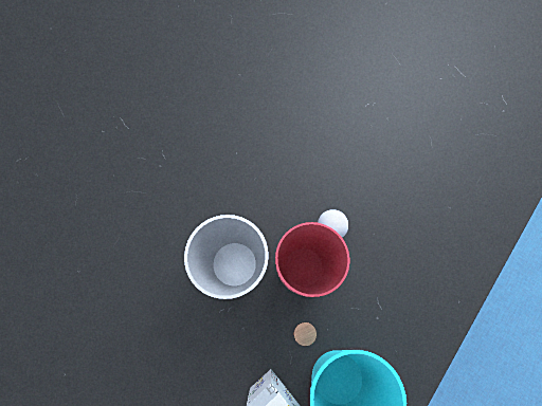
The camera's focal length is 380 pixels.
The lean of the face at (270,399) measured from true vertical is 90°.
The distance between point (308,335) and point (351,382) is 6.8 cm.
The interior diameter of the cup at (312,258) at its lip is 6.6 cm.
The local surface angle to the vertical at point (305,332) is 90°.
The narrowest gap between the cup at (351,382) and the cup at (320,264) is 5.1 cm.
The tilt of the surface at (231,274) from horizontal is 0°.
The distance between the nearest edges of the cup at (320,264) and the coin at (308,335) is 3.9 cm.
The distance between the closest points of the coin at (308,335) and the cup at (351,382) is 1.6 cm.
